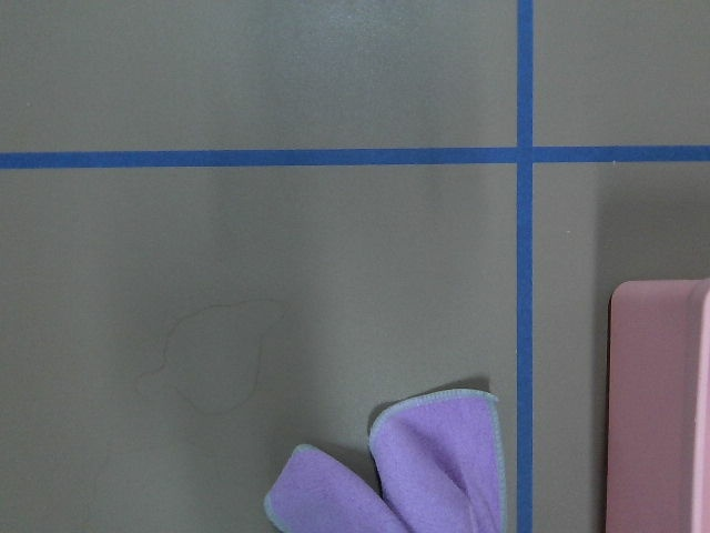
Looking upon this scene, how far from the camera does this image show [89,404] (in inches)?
12.90

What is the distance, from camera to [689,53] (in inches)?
12.63

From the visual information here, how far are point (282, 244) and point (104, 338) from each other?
128 millimetres

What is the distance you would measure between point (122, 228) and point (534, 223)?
0.260 meters

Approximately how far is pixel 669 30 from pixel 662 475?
0.867 feet

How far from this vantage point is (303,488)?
1.018ft

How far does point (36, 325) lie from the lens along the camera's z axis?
0.326m

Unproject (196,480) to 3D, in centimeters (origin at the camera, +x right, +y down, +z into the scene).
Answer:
(-10.3, 13.9, 33.0)

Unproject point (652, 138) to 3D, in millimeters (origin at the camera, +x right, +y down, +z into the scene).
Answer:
(187, -80, 323)

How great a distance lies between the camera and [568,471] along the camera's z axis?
33.0 centimetres

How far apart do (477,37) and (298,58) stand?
0.112 m

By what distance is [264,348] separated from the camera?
0.327 meters

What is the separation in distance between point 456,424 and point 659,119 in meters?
0.231

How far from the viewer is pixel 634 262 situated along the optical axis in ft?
1.066

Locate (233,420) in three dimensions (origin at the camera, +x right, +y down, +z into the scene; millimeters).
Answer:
(-79, 100, 329)

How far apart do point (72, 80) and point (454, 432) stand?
327mm

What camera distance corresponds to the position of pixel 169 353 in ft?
1.072

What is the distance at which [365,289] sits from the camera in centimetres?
32.6
